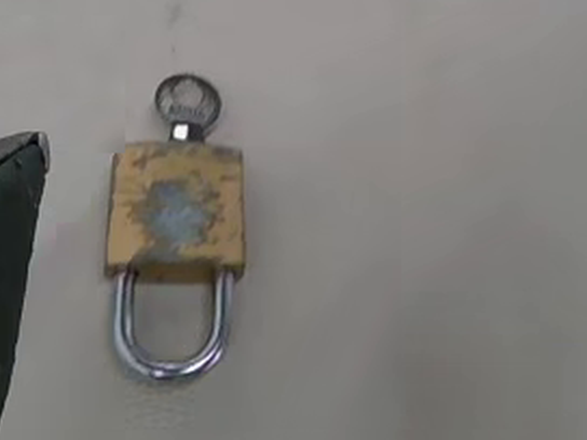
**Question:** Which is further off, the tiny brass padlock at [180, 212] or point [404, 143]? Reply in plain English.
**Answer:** Given the tiny brass padlock at [180, 212] and point [404, 143], the farther one from the lens is point [404, 143].

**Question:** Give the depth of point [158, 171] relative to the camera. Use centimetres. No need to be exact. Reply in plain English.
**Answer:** The estimated depth of point [158, 171] from the camera is 15 centimeters.

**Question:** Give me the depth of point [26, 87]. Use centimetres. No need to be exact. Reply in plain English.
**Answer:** Point [26, 87] appears at a camera distance of 15 centimeters.

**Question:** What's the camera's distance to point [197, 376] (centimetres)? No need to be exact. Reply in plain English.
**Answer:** Point [197, 376] lies at roughly 14 centimeters from the camera.

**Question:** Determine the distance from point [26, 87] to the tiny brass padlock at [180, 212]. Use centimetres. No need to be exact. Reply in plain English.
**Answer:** The tiny brass padlock at [180, 212] lies at a distance from point [26, 87] of about 4 centimeters.

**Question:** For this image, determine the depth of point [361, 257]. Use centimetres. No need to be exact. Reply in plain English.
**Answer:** The distance from the camera to point [361, 257] comes out to 16 centimeters.

